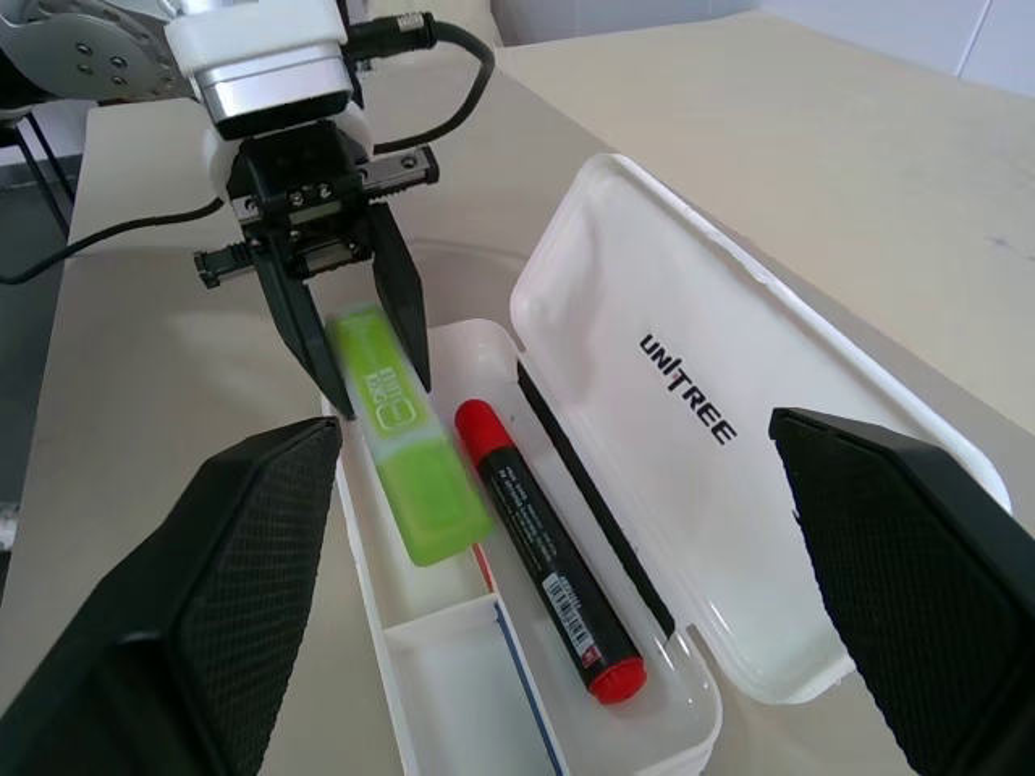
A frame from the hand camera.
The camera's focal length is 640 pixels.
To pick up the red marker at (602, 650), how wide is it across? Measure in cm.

I'd say 1.7cm.

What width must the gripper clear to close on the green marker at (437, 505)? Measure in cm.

It's about 2.4cm across.

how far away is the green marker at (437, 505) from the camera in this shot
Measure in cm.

The green marker at (437, 505) sits about 19.2cm away.

